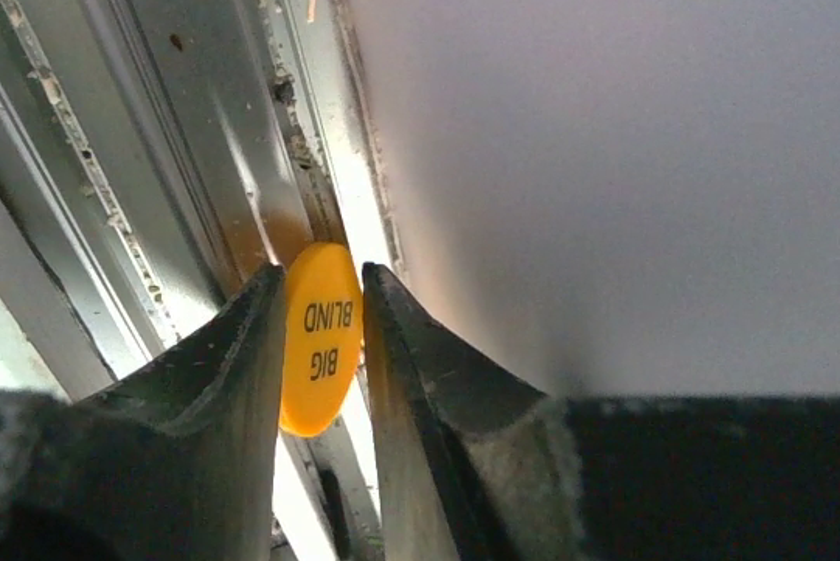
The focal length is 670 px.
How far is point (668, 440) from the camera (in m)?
0.033
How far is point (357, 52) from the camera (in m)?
0.148
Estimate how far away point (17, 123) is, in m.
0.111
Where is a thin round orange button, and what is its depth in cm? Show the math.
Location: (322, 288)
Opposite edges: (318, 433), (326, 242)
Apparent span = sqrt((326 - 318)**2 + (433 - 242)**2) = 191 px
Actual span ~ 4.5 cm
Distance from the camera = focal length * actual span / apparent span = 670 * 4.5 / 191 = 15.8 cm
